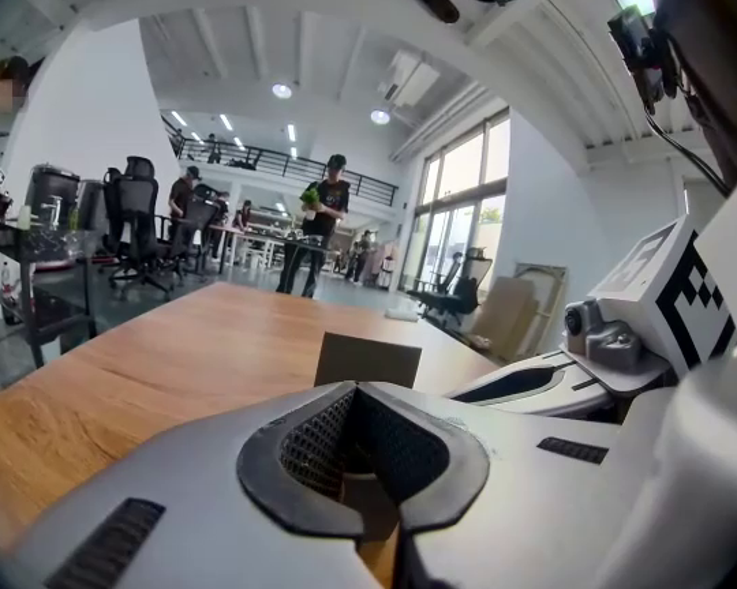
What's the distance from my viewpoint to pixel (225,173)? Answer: Roughly 431 cm
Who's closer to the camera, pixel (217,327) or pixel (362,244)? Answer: Pixel (217,327)
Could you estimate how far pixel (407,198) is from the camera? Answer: Roughly 540 cm
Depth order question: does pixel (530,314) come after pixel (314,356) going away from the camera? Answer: Yes
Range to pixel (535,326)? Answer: Roughly 197 cm
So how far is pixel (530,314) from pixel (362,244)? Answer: Roughly 428 cm
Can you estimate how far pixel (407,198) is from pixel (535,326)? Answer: Roughly 465 cm
